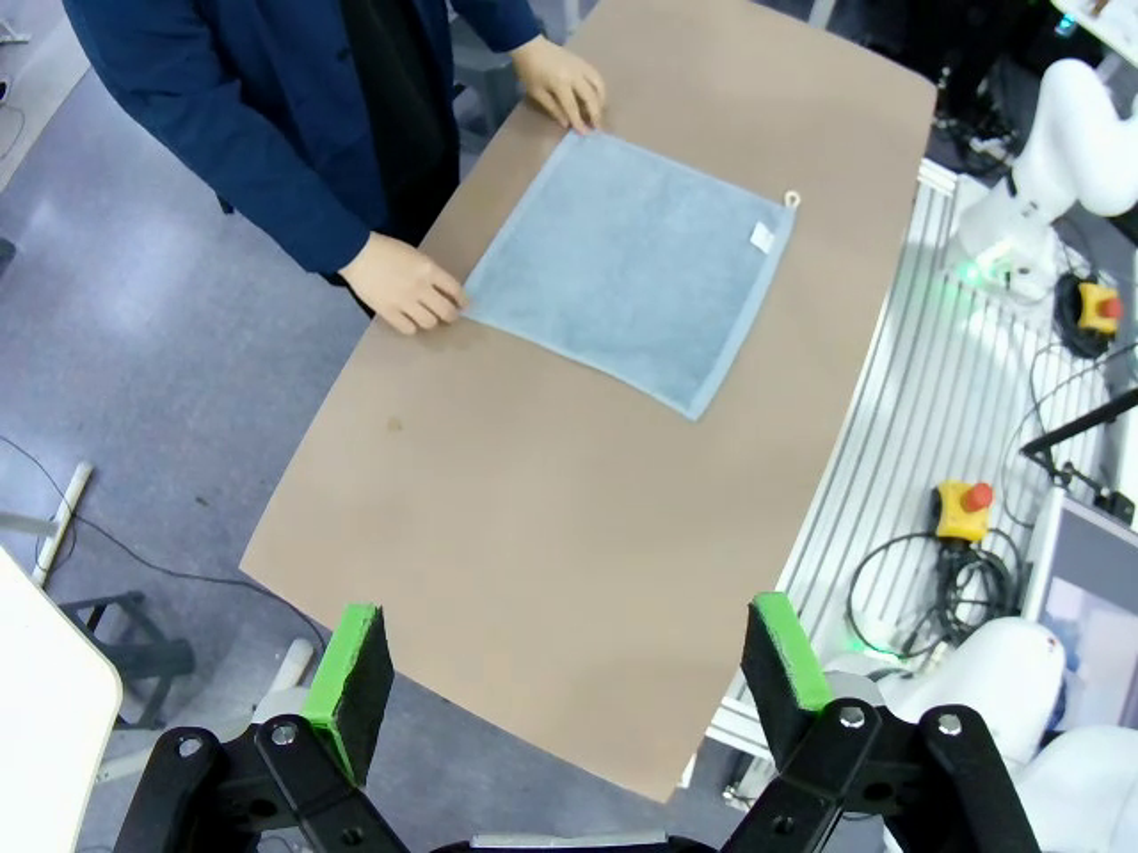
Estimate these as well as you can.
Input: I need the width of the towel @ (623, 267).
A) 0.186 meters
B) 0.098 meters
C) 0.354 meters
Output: C)
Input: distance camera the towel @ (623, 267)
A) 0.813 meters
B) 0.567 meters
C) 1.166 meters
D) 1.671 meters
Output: A)
